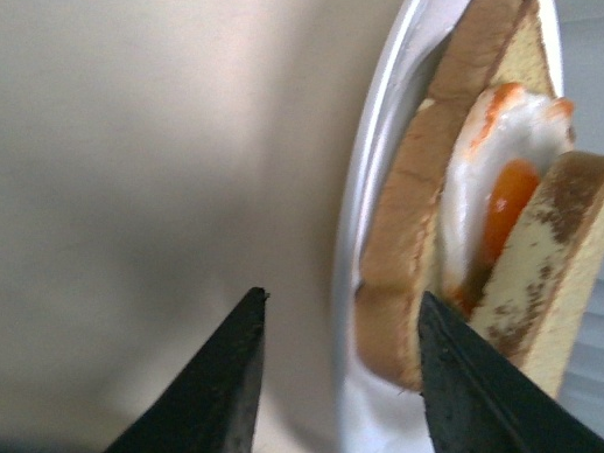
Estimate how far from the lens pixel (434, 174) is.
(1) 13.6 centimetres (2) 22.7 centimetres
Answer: 1
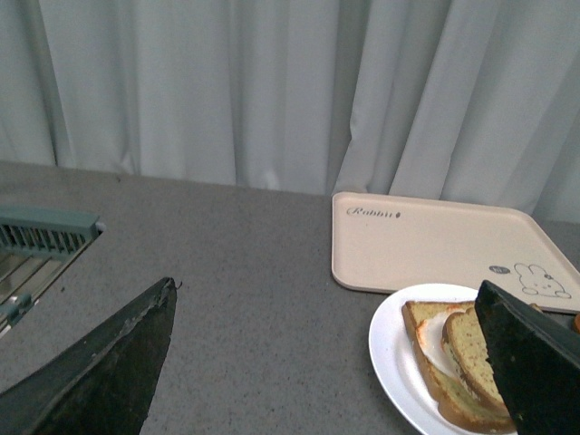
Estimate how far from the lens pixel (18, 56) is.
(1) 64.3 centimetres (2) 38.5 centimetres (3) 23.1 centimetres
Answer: 1
